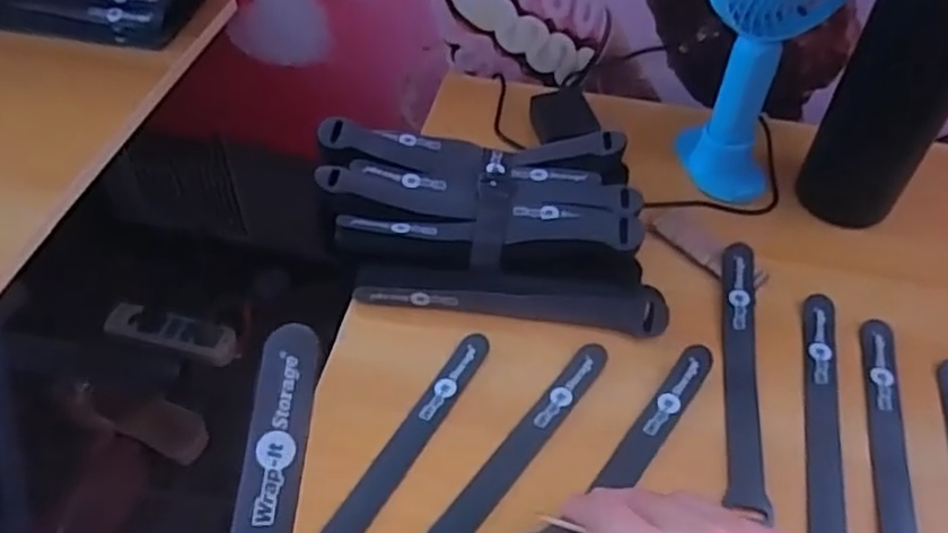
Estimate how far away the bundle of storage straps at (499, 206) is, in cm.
51.2
